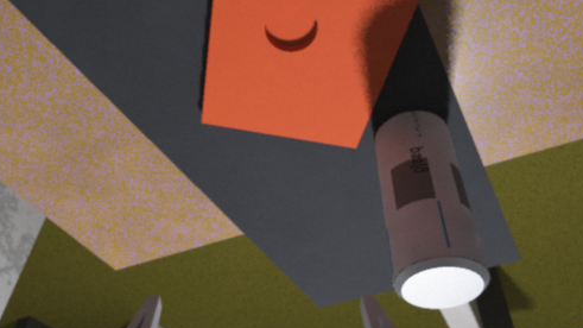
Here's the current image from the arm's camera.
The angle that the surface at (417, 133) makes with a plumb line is 0°.
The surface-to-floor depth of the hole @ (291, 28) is 0.6 cm.
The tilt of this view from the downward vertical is 45°.
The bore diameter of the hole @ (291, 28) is 3.3 cm.
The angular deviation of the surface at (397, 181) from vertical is 0°.
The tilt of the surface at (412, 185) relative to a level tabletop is 90°.
